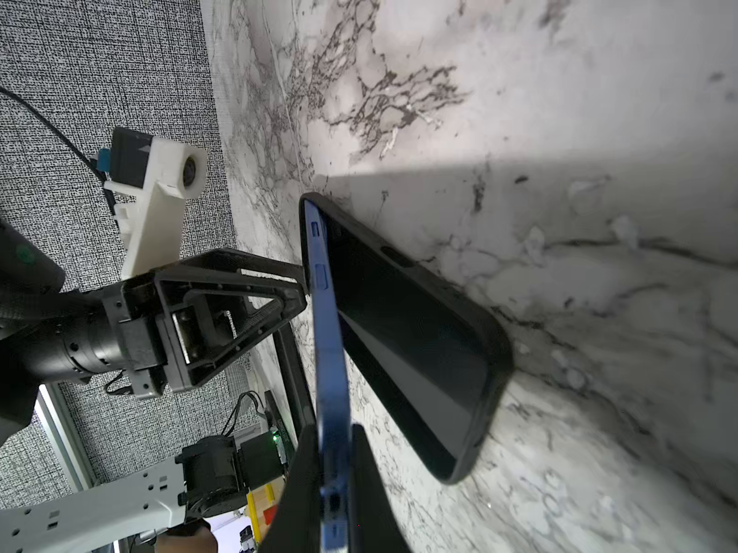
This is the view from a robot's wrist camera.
**Question:** Is pixel (529, 68) set back farther from the camera than pixel (461, 481)?
(A) No
(B) Yes
**Answer:** (A) No

**Question:** Need to know how much deeper pixel (404, 454) is than pixel (621, 235).
(A) 42.4 centimeters
(B) 20.4 centimeters
(C) 9.8 centimeters
(D) 4.7 centimeters
**Answer:** (C) 9.8 centimeters

**Question:** Which is nearer to us in this shot, pixel (374, 79) or pixel (646, 293)?
(A) pixel (374, 79)
(B) pixel (646, 293)
**Answer:** (B) pixel (646, 293)

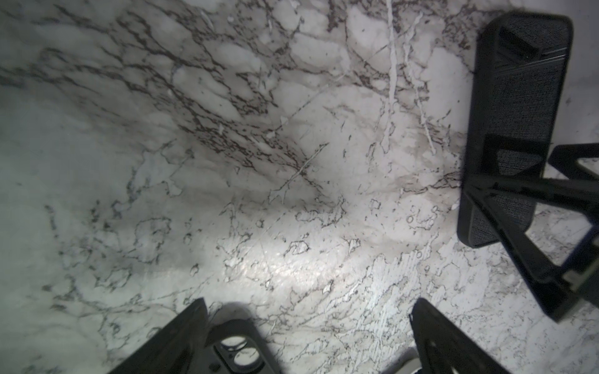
**Question:** Is pixel (303, 207) set back farther from the camera than pixel (241, 103)?
(A) Yes
(B) No
**Answer:** (A) Yes

**Question:** Need to know how much deeper pixel (327, 299) is than pixel (124, 312).
(A) 0.5 centimeters
(B) 1.8 centimeters
(C) 0.9 centimeters
(D) 3.6 centimeters
**Answer:** (D) 3.6 centimeters

**Question:** Which is nearer to us in this shot, pixel (108, 76) or pixel (499, 283)?
(A) pixel (499, 283)
(B) pixel (108, 76)
**Answer:** (B) pixel (108, 76)

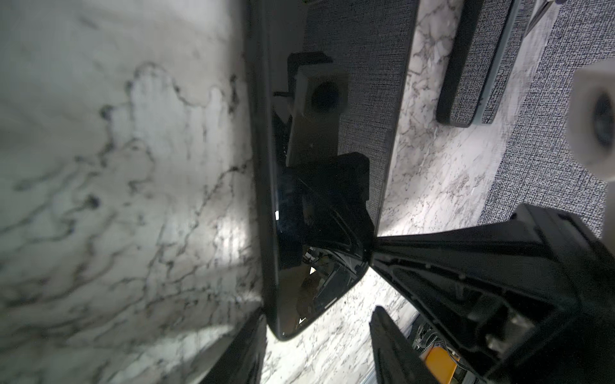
**Question:** Is pixel (239, 106) set back farther from the camera than pixel (482, 325)?
(A) No
(B) Yes
**Answer:** (A) No

**Question:** Need to know how much deeper pixel (469, 173) is than pixel (472, 277).
(A) 20.8 centimeters
(B) 45.0 centimeters
(C) 4.4 centimeters
(D) 9.6 centimeters
**Answer:** (A) 20.8 centimeters

**Question:** Which is nearer to us in this shot, pixel (177, 68) or pixel (412, 108)?
(A) pixel (412, 108)
(B) pixel (177, 68)
**Answer:** (B) pixel (177, 68)

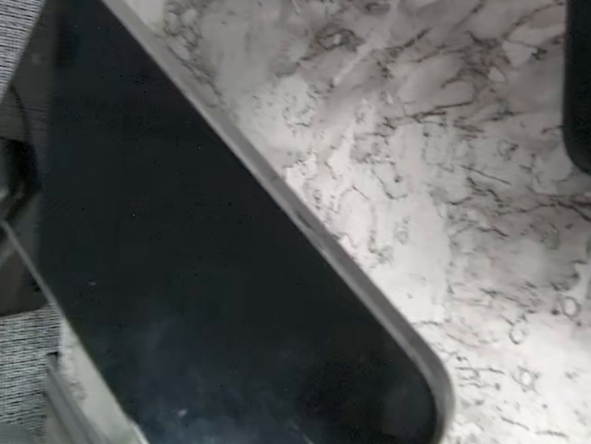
**Question:** Is pixel (127, 78) set back farther from the camera than pixel (305, 233)?
(A) Yes
(B) No
**Answer:** (A) Yes

**Question:** Which is nearer to us in this shot, pixel (0, 182) or pixel (195, 429)?
(A) pixel (0, 182)
(B) pixel (195, 429)
**Answer:** (B) pixel (195, 429)

